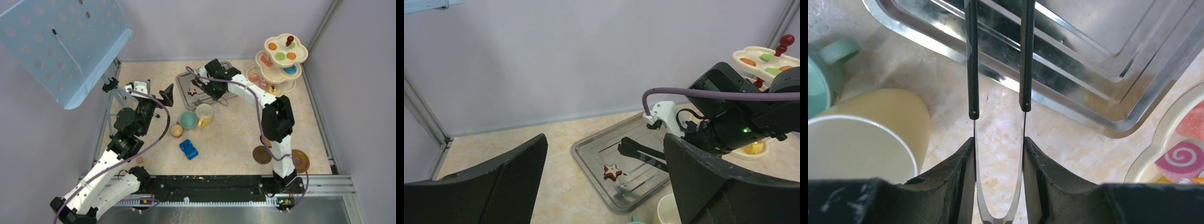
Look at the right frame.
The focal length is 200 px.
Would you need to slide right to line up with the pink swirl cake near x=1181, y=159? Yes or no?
Yes.
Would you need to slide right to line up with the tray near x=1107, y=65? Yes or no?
Yes.
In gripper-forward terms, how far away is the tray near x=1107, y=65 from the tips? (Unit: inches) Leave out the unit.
4.6
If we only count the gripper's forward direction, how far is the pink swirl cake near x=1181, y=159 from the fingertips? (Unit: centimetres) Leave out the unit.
5.3
